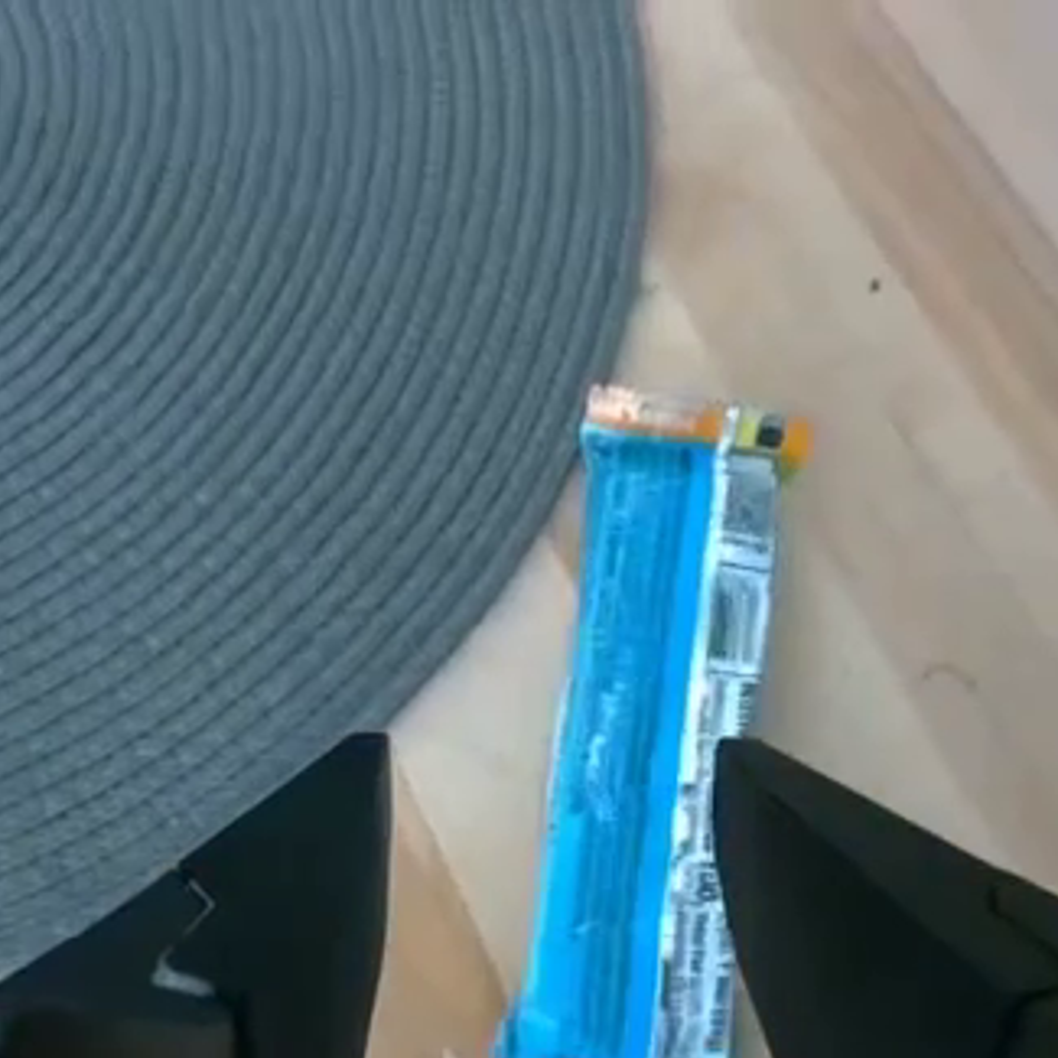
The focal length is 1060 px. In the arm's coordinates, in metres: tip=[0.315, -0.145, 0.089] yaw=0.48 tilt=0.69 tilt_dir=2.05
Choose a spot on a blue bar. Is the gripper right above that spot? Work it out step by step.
Blue bar: at (646, 782)
Spot straight below the gripper: (516, 858)
Offset right in the image ≈ 0.022 m
Offset up in the image ≈ 0.011 m
Image right, in the arm's axes = (cos(yaw), sin(yaw)) = (cos(0.48), sin(0.48)) = (0.887, 0.462)
Image up, in the arm's axes = (-sin(yaw), cos(yaw)) = (-0.462, 0.887)
Move = offset right × image right + offset up × image up = 0.022 × (0.887, 0.462) + 0.011 × (-0.462, 0.887) = (0.014, 0.020) m
Target = tip + move = (0.315, -0.145) + (0.014, 0.020) = (0.329, -0.125) m
Length of the move = √(0.014² + 0.020²) = 0.024 m
Lined up (within 0.02 m)? 0.024 ≥ 0.02, so no
